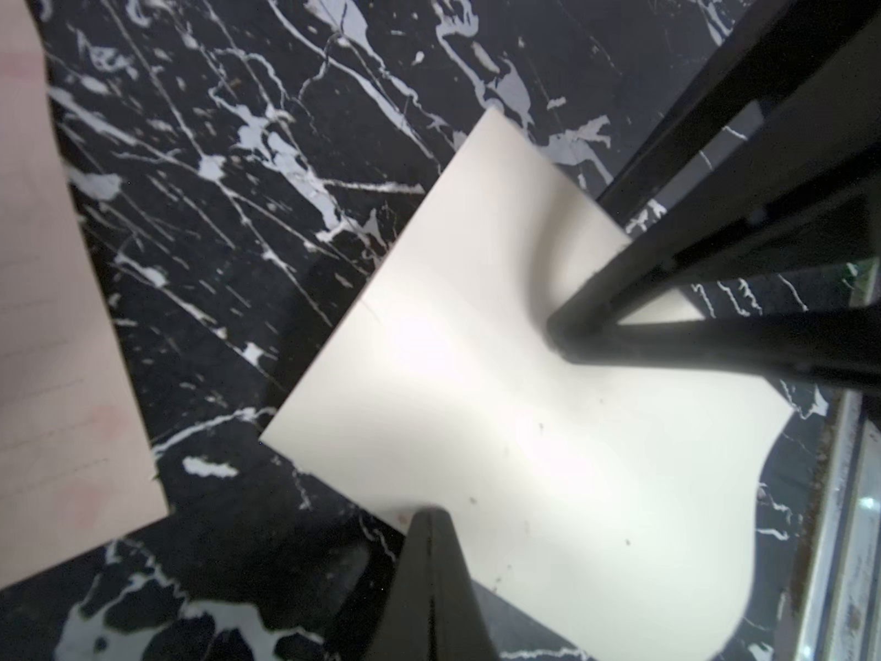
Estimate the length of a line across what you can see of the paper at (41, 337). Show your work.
Physical size: about 10.1 cm
Endpoints: (41, 51), (41, 569)
Size in pixels = 569 - 51 = 518 px
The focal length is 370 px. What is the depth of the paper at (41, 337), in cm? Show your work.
Depth = focal length * physical size / size in pixels = 370 * 10.1 / 518 = 7.2 cm
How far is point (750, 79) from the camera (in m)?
0.080
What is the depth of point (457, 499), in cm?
9.3
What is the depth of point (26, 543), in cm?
7.1
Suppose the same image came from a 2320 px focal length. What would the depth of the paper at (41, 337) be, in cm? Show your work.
Depth = focal length * physical size / size in pixels = 2320 * 10.1 / 518 = 45.2 cm
